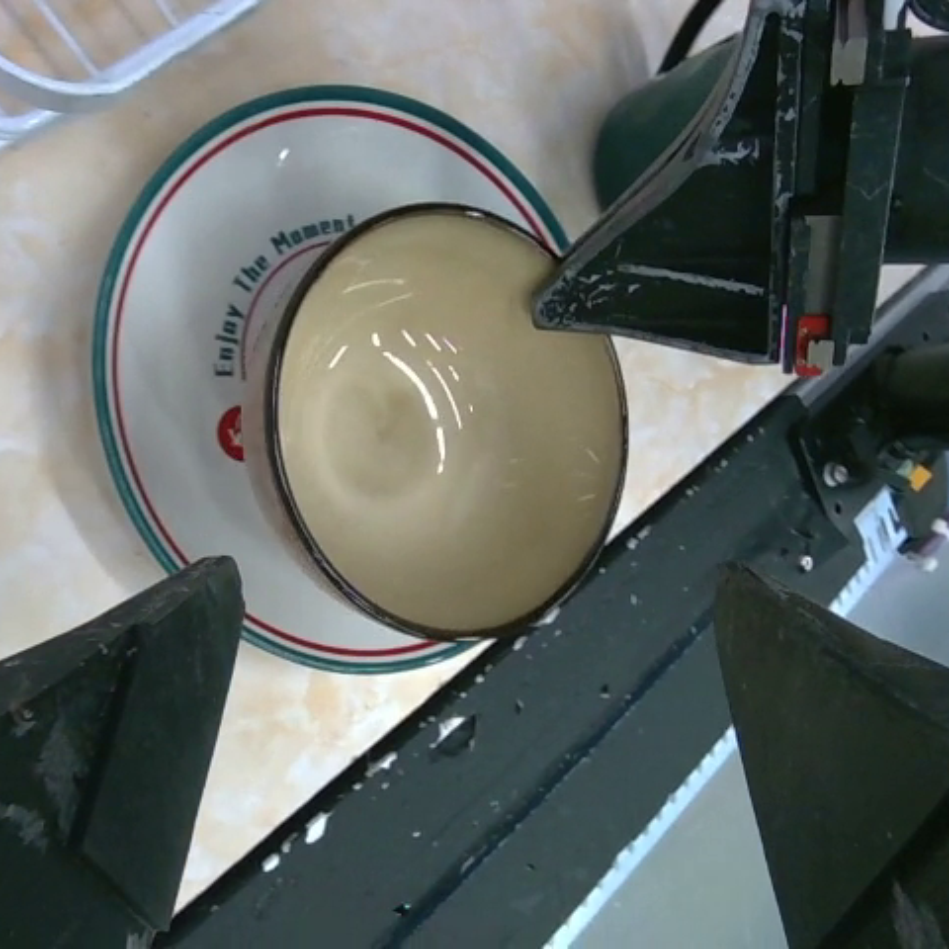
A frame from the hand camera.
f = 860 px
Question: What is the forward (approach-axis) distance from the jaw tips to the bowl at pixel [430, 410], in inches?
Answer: Around 5.1 inches.

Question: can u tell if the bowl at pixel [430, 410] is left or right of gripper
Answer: Left.

